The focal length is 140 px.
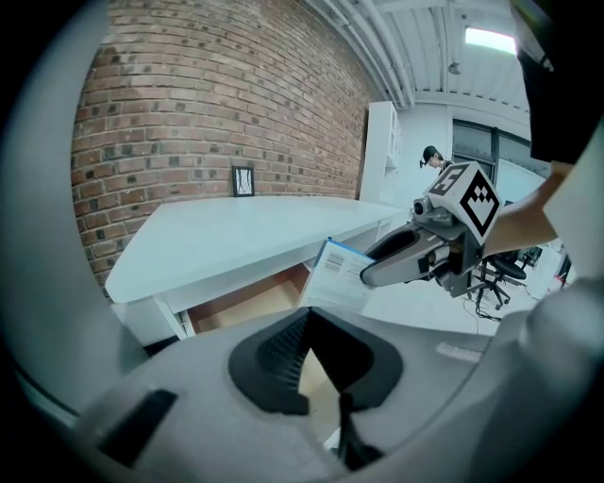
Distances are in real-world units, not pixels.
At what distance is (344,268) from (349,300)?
0.046 meters

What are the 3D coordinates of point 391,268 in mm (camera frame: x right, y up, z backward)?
(94, -32, -146)

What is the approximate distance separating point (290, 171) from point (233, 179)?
0.382m

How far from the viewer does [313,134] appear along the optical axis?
895 millimetres

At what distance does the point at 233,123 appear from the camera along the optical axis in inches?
20.46

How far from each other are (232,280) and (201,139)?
651 mm

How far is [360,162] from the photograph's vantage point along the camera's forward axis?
5.063 feet

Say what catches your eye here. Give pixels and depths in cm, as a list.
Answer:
- drawer [247, 303]: 33.3 cm
- box [337, 276]: 17.2 cm

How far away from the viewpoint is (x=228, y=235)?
191mm

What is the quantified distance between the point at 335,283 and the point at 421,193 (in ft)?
8.934

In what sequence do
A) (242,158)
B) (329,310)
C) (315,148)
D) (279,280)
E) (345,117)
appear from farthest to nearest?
(345,117) > (315,148) > (242,158) > (279,280) > (329,310)

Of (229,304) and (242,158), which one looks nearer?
(229,304)

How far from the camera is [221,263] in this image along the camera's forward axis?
12.1 cm

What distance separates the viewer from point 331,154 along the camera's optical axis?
3.629 feet

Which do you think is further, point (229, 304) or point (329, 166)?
point (329, 166)

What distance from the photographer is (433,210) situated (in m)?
0.151

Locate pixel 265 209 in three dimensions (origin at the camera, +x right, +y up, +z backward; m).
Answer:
(-0.122, 0.089, -0.404)

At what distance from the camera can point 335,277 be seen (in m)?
0.172
